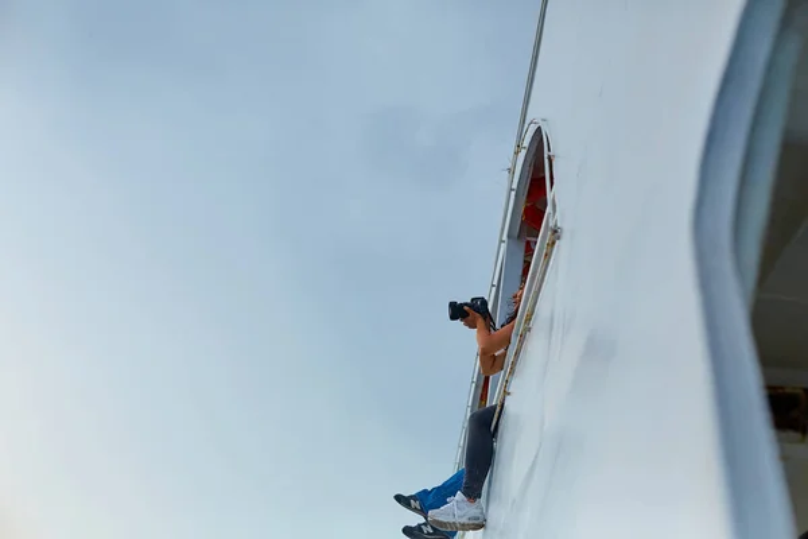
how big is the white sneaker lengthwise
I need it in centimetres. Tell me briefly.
Around 26 cm long.
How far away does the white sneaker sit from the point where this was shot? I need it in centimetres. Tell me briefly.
498 cm from the camera.
